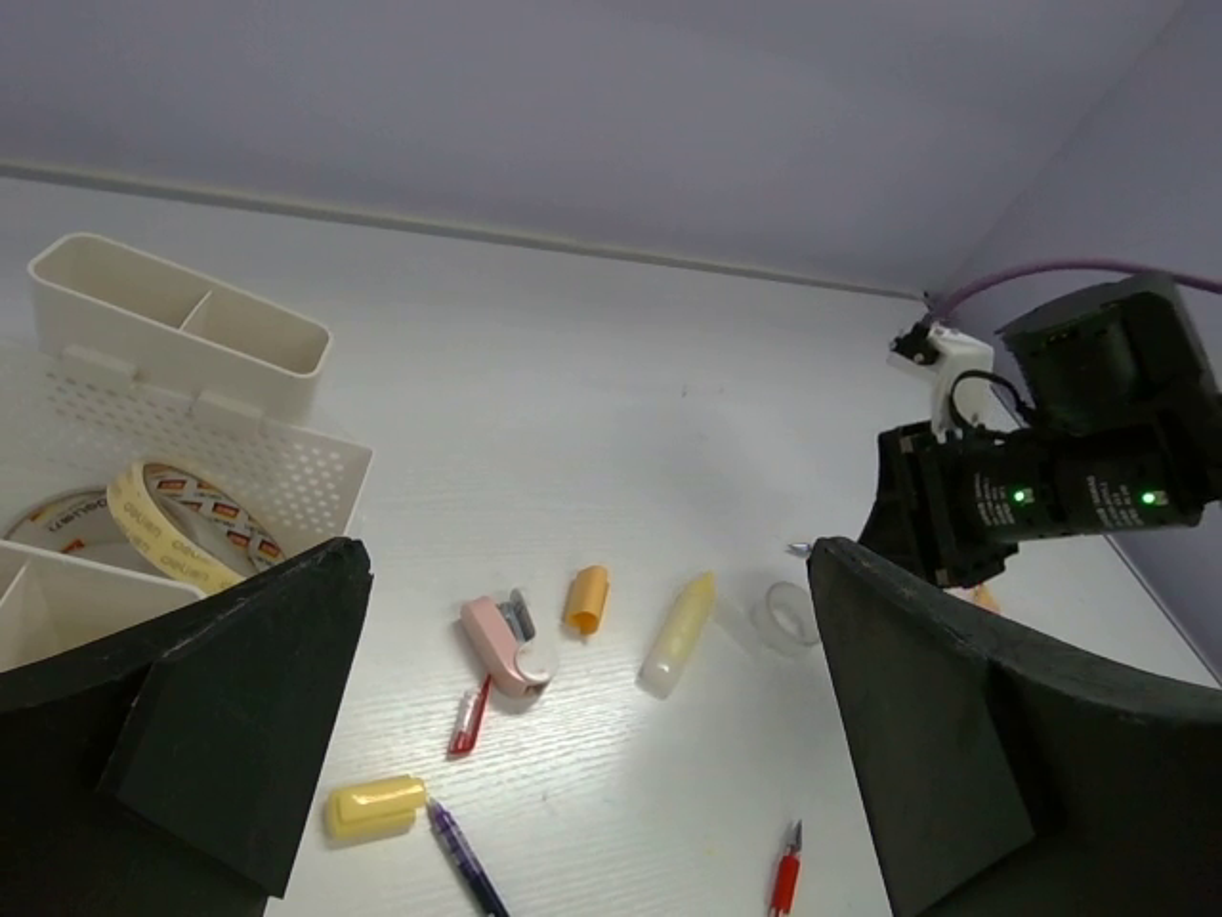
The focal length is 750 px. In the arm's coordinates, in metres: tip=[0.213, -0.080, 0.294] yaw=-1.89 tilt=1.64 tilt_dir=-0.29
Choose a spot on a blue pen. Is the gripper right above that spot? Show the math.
Blue pen: at (443, 822)
Going straight down, the gripper lands at: (390, 900)
Gap right in the image ≈ 0.019 m
Gap up in the image ≈ 0.036 m
Image right, in the arm's axes = (cos(yaw), sin(yaw)) = (cos(-1.89), sin(-1.89)) = (-0.314, -0.949)
Image up, in the arm's axes = (-sin(yaw), cos(yaw)) = (0.949, -0.314)
Move = gap right * image right + gap up * image up = 0.019 * (-0.314, -0.949) + 0.036 * (0.949, -0.314) = (0.028, -0.029) m
Target = tip + move = (0.213, -0.080) + (0.028, -0.029) = (0.241, -0.109) m
Length of the move = sqrt(0.028^2 + (-0.029)^2) = 0.040 m
Lined up (within 0.02 m)? 0.040 >= 0.02, so no
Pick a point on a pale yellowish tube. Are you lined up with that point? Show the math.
Pale yellowish tube: at (663, 667)
Going straight down, the gripper lands at: (390, 900)
Gap right in the image ≈ 0.142 m
Gap up in the image ≈ 0.143 m
Image right, in the arm's axes = (cos(yaw), sin(yaw)) = (cos(-1.89), sin(-1.89)) = (-0.314, -0.949)
Image up, in the arm's axes = (-sin(yaw), cos(yaw)) = (0.949, -0.314)
Move = gap right * image right + gap up * image up = 0.142 * (-0.314, -0.949) + 0.143 * (0.949, -0.314) = (0.091, -0.180) m
Target = tip + move = (0.213, -0.080) + (0.091, -0.180) = (0.304, -0.260) m
Length of the move = sqrt(0.091^2 + (-0.180)^2) = 0.202 m
Lined up (within 0.02 m)? 0.202 >= 0.02, so no
